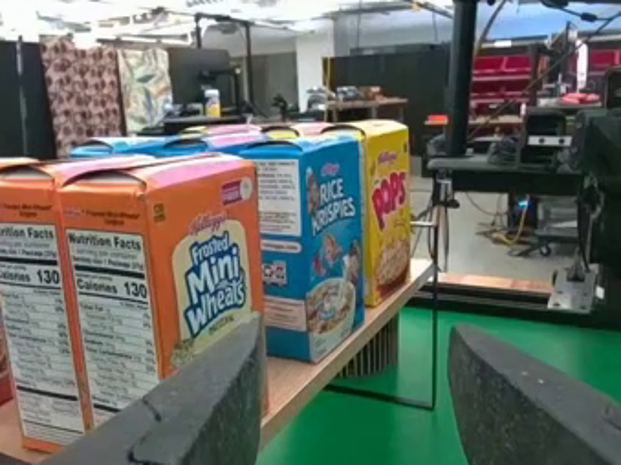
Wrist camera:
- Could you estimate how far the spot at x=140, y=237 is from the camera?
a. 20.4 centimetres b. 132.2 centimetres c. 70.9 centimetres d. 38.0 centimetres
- a
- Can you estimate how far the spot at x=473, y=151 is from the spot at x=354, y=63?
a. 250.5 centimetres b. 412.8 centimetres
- b
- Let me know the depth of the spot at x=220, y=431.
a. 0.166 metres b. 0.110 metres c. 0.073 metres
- c
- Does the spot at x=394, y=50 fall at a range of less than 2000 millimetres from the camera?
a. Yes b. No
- b
